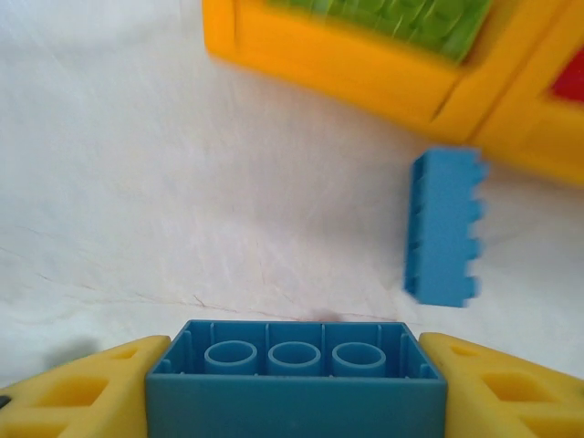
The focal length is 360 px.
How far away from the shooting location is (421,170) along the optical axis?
16.6 cm

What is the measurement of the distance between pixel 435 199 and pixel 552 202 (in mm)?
70

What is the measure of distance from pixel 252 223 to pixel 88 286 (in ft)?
0.323

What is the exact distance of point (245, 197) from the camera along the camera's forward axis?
0.617 feet

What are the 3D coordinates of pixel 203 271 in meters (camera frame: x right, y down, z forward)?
(-0.045, 0.027, 0.189)

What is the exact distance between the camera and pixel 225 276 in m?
0.187

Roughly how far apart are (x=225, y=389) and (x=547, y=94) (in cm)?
14.2

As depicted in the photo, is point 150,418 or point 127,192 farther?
point 127,192

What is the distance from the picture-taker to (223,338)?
9.4 cm

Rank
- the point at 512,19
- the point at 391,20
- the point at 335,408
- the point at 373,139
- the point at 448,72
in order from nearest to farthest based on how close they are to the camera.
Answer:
the point at 335,408 < the point at 512,19 < the point at 448,72 < the point at 391,20 < the point at 373,139

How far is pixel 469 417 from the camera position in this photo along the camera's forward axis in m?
0.061

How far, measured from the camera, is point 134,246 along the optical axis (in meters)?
0.194

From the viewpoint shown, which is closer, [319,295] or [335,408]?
[335,408]

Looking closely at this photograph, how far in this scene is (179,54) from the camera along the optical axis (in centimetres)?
19.7

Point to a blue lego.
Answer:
(297, 378)

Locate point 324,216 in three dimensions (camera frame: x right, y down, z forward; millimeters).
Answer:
(19, -2, 183)

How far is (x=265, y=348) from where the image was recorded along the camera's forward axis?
93mm

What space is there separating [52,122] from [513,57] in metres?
0.227
